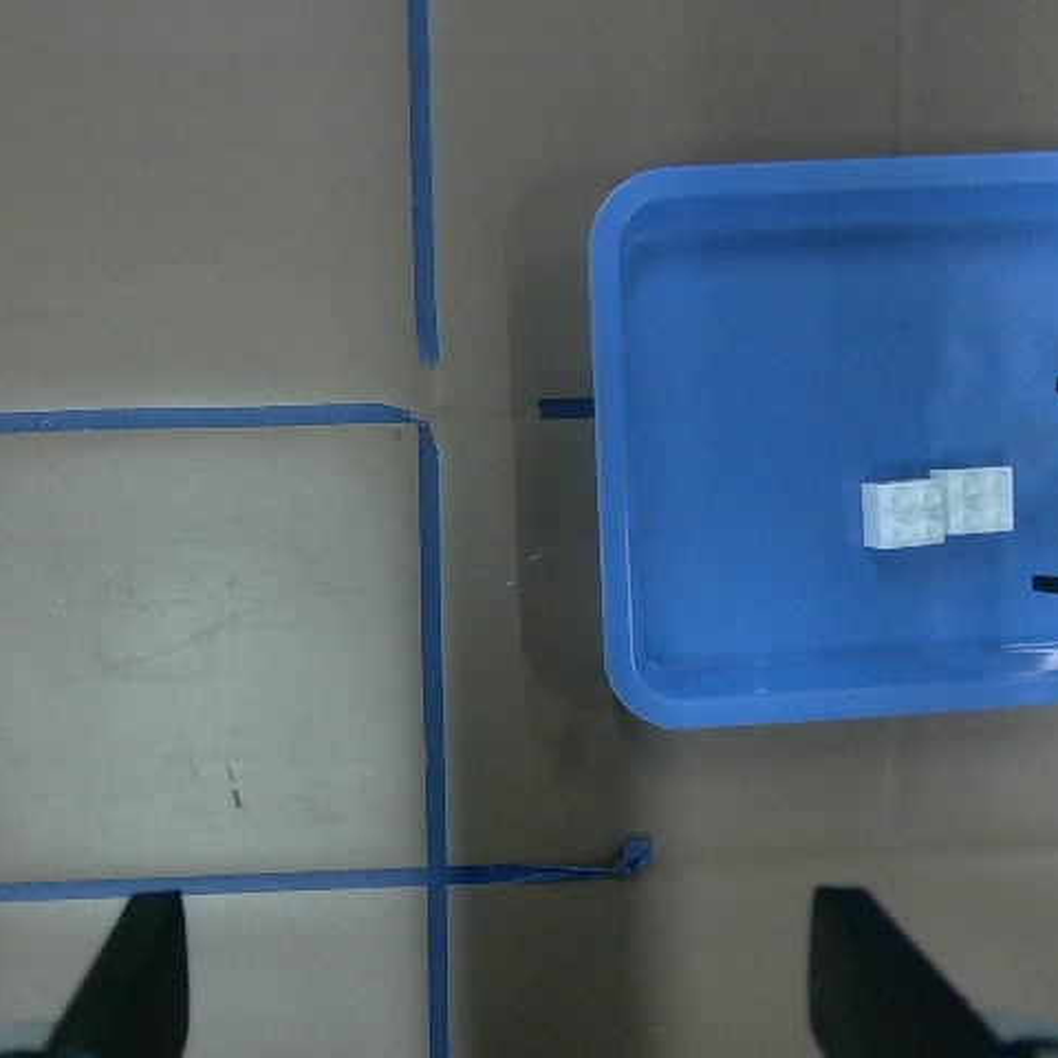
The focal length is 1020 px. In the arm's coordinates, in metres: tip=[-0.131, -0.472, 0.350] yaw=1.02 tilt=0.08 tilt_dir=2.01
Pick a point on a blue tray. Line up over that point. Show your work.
Blue tray: pixel (818, 329)
Spot straight below the gripper: (425, 613)
Offset right in the picture ~ 0.199 m
Offset up in the picture ~ 0.140 m
Picture right, in the arm's axes = (cos(yaw), sin(yaw)) = (cos(1.02), sin(1.02)) = (0.523, 0.852)
Picture up, in the arm's axes = (-sin(yaw), cos(yaw)) = (-0.852, 0.523)
Move = offset right * picture right + offset up * picture up = 0.199 * (0.523, 0.852) + 0.140 * (-0.852, 0.523) = (-0.015, 0.243) m
Target = tip + move = (-0.131, -0.472) + (-0.015, 0.243) = (-0.146, -0.229) m
Length of the move = sqrt((-0.015)**2 + 0.243**2) = 0.243 m
Lined up before moving (within 0.02 m)? 0.243 >= 0.02, so no
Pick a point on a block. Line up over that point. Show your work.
Block: pixel (900, 508)
Spot straight below the gripper: (425, 613)
Offset right in the picture ~ 0.233 m
Offset up in the picture ~ 0.050 m
Picture right, in the arm's axes = (cos(yaw), sin(yaw)) = (cos(1.02), sin(1.02)) = (0.523, 0.852)
Picture up, in the arm's axes = (-sin(yaw), cos(yaw)) = (-0.852, 0.523)
Move = offset right * picture right + offset up * picture up = 0.233 * (0.523, 0.852) + 0.050 * (-0.852, 0.523) = (0.079, 0.225) m
Target = tip + move = (-0.131, -0.472) + (0.079, 0.225) = (-0.052, -0.247) m
Length of the move = sqrt(0.079**2 + 0.225**2) = 0.238 m
Lined up before moving (within 0.02 m)? 0.238 >= 0.02, so no
